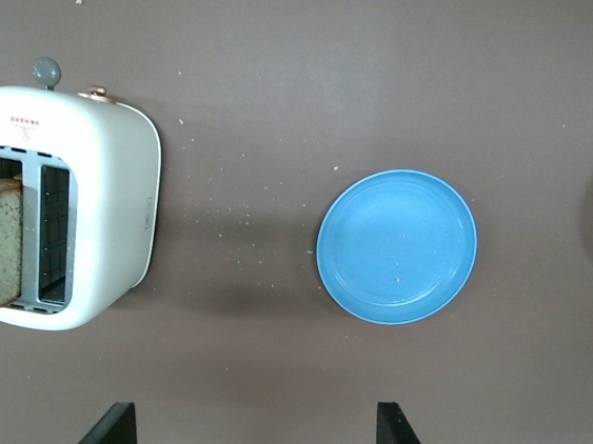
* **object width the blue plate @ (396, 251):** 0.198m
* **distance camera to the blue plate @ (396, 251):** 0.524m
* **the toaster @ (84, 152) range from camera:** 0.347m
